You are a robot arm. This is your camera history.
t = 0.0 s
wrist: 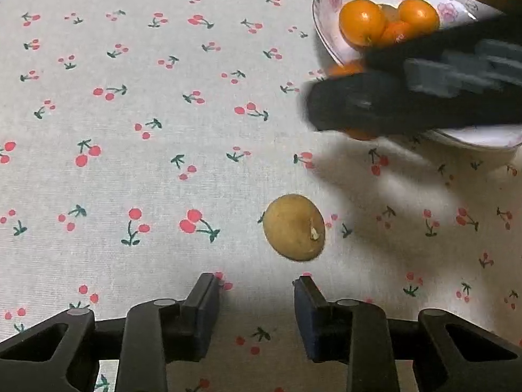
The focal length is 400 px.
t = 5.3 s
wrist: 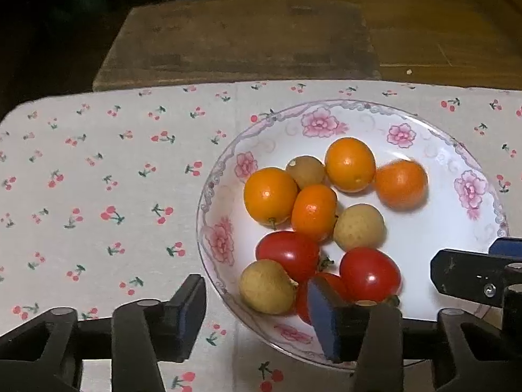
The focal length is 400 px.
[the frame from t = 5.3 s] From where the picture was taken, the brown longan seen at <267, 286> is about 18.9 centimeters away.
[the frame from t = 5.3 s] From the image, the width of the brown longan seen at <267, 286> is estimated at 2.9 centimeters.
